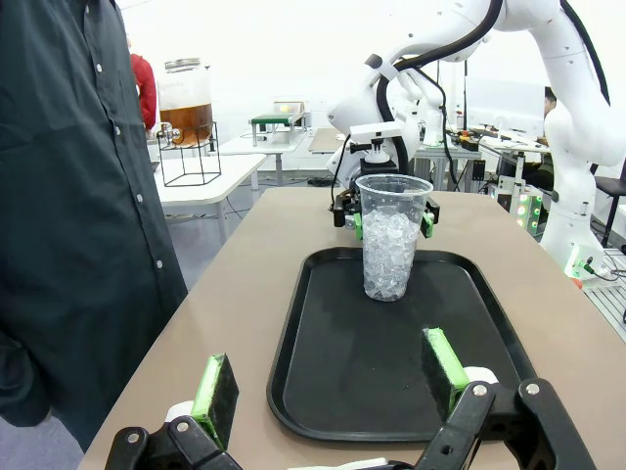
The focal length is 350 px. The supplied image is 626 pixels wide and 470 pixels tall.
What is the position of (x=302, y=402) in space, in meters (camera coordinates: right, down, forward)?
(-0.010, 0.149, 0.304)

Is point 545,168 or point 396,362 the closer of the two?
point 396,362

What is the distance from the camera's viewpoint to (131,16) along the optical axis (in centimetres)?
314.0

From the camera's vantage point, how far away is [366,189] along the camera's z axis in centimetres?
38.9

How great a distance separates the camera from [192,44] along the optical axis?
3.22 meters

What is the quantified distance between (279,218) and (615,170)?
3716mm

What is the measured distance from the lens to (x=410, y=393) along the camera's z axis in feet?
1.01

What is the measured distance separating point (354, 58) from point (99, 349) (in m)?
3.45

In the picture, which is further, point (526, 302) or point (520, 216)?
point (520, 216)

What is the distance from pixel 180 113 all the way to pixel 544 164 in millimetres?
2762

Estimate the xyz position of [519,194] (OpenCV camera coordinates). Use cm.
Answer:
(153.0, -34.4, 231.5)

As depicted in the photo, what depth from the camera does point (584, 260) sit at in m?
0.67

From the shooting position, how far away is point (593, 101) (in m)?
0.49

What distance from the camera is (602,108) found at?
48.0 cm

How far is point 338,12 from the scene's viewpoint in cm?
297.3

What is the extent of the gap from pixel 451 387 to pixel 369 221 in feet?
1.04

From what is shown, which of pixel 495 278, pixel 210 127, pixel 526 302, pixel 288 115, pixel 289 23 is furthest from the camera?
pixel 289 23

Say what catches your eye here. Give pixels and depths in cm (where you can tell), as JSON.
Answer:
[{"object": "amber-brown drink", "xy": [187, 119], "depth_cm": 92.3}, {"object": "black wire stand", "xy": [187, 163]}, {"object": "large clear glass jar", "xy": [185, 84]}]
